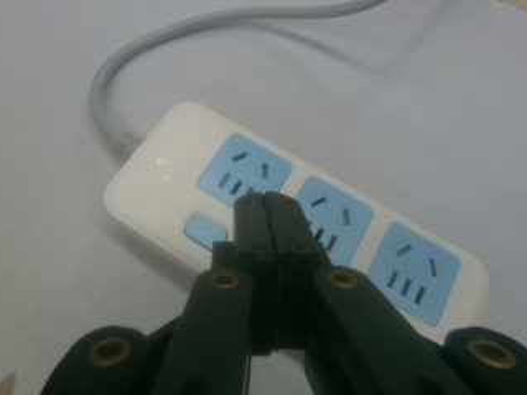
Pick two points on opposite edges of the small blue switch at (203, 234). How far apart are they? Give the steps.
Real size ≈ 1.1 cm
Edges: (198, 242), (213, 220)
Apparent size = √((213 − 198)² + (242 − 220)²) = 27 px
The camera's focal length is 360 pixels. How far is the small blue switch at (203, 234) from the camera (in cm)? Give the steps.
Depth = focal length × real size ÷ apparent size = 360 × 1.1 ÷ 27 = 14.7 cm
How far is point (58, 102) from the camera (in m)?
0.210
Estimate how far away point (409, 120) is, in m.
0.218
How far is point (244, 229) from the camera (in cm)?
9.3
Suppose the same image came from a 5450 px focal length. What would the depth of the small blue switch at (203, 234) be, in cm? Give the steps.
Depth = focal length × real size ÷ apparent size = 5450 × 1.1 ÷ 27 = 222.0 cm
